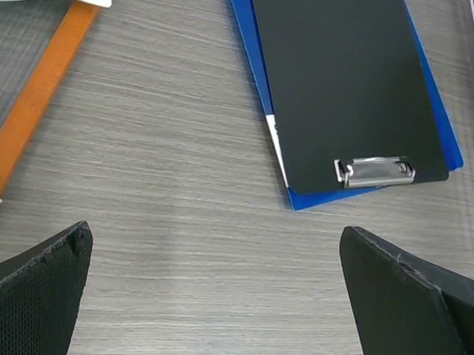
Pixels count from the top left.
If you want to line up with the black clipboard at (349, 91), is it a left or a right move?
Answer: right
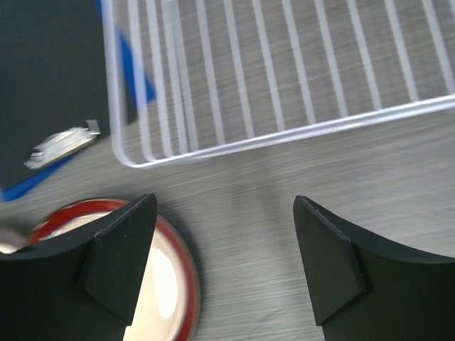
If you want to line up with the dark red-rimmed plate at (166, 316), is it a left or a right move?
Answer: left
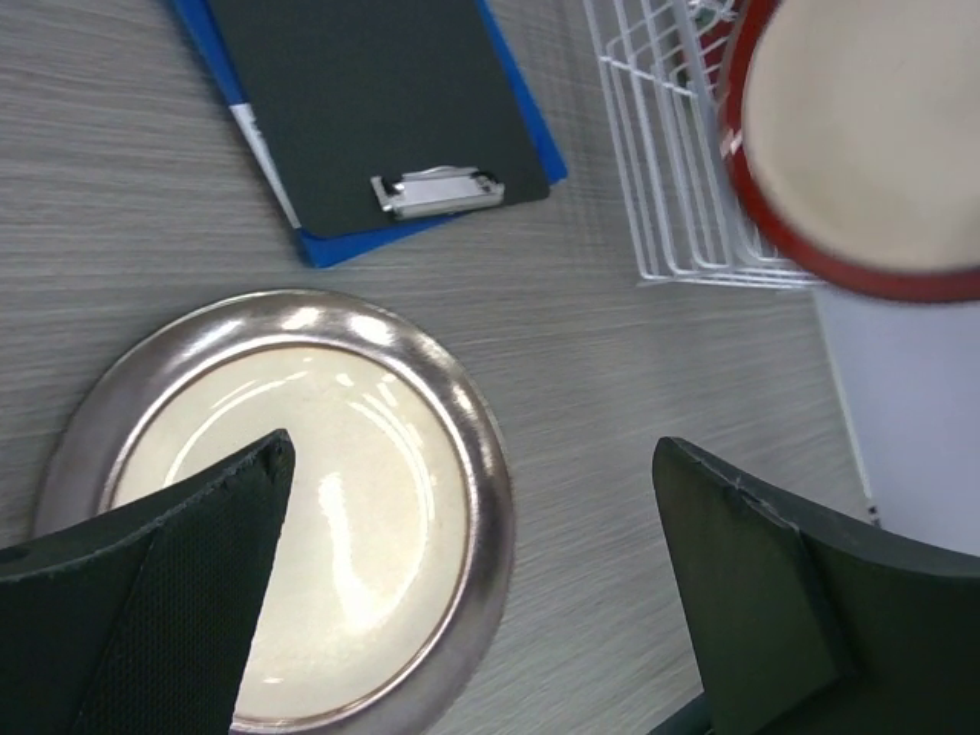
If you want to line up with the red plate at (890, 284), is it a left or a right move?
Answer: right
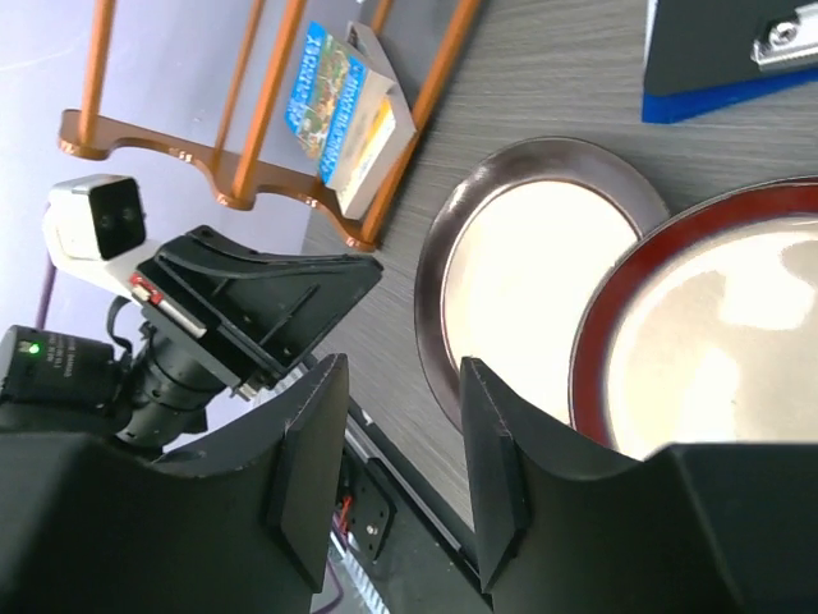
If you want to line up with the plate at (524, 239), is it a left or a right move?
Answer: right
